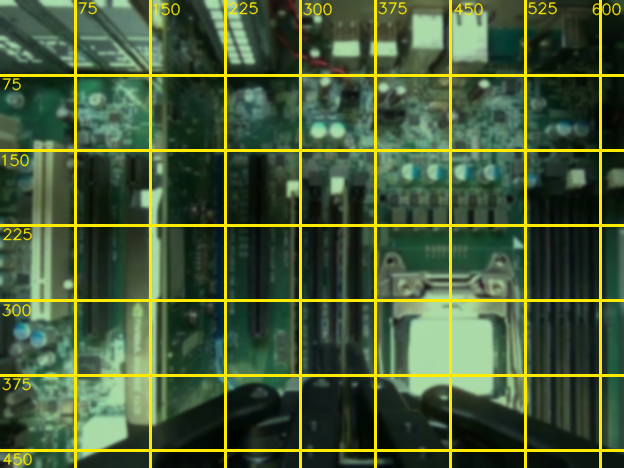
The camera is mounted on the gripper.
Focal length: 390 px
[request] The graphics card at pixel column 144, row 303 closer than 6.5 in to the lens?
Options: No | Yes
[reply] Yes
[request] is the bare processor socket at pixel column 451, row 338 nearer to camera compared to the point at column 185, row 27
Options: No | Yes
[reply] No
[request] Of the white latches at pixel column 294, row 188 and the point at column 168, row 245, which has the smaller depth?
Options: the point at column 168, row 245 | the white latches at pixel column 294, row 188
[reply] the point at column 168, row 245
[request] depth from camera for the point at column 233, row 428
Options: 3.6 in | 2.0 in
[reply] 3.6 in
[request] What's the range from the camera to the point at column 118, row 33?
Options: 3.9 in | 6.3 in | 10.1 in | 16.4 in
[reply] 6.3 in
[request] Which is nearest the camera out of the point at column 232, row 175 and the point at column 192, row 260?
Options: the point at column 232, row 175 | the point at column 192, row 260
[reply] the point at column 192, row 260
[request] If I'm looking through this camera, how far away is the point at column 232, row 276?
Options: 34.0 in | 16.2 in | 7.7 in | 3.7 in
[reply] 7.7 in
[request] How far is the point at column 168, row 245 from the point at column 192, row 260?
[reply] 0.9 in
